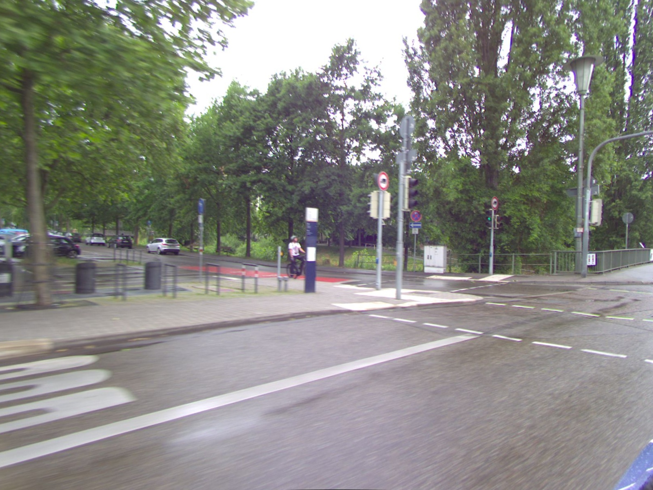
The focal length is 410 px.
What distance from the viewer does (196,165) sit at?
29.9 meters

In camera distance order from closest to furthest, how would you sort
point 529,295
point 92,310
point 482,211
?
point 92,310, point 529,295, point 482,211

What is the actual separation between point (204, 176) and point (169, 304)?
21657 mm

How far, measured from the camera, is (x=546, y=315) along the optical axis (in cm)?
852

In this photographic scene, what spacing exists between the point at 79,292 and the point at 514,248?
1889cm

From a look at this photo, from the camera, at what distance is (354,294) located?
11610 mm

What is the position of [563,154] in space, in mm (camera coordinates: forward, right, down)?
(18777, 11191, -4080)

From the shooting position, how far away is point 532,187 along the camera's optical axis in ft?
59.8

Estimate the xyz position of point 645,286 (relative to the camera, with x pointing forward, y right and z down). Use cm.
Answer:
(1439, 1155, 143)

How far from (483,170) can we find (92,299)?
18921 mm

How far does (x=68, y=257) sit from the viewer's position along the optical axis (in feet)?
96.7

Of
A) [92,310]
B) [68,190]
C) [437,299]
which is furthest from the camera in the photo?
[68,190]

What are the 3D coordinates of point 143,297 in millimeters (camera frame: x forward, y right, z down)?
(10699, -4755, 1316)

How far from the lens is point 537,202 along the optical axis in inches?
746

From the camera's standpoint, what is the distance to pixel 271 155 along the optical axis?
2738 cm

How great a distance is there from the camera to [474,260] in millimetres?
20801

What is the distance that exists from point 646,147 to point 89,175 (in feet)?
165

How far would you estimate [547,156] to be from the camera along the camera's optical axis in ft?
62.2

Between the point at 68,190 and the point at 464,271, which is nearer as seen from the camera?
the point at 464,271

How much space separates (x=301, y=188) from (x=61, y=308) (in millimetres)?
18168

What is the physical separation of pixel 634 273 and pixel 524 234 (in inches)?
188

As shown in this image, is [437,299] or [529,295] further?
[529,295]

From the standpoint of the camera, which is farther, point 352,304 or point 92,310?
point 352,304
